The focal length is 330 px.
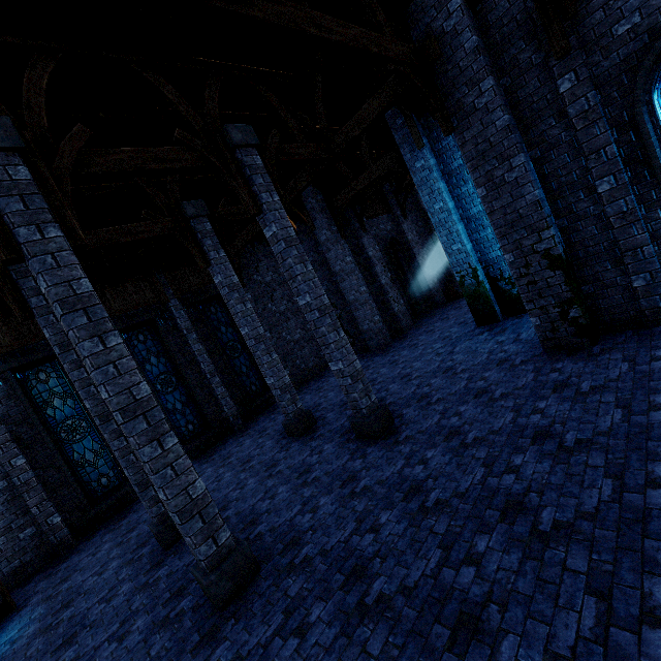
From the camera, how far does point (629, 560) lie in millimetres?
2984

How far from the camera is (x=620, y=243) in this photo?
248 inches

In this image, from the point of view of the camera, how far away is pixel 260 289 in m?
15.5

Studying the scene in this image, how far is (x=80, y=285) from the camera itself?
4496 mm

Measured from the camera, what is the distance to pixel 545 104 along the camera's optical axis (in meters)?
6.27

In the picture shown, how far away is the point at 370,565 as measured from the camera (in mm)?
4223

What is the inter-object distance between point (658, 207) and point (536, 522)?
5.92 metres

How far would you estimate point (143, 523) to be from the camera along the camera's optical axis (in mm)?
8898

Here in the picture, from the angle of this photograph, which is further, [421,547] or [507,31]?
[507,31]

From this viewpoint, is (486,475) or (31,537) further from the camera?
(31,537)

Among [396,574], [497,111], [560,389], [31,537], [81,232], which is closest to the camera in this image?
[396,574]

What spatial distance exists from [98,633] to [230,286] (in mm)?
7390

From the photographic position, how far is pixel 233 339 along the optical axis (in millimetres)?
14594

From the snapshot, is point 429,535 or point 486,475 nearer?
point 429,535

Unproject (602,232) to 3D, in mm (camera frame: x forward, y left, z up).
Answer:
(6449, -5311, 1905)

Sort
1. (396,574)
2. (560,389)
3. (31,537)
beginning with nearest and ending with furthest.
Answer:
1. (396,574)
2. (560,389)
3. (31,537)

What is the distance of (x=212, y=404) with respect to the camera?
13.2m

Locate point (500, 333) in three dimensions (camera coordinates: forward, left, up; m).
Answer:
(10.22, -5.25, -0.08)

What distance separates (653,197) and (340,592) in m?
8.05

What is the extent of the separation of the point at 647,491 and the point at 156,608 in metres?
7.01

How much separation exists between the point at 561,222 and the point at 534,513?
578 centimetres

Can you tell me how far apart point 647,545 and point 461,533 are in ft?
5.69

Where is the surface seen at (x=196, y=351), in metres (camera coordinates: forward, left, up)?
(12.96, 5.25, -0.83)
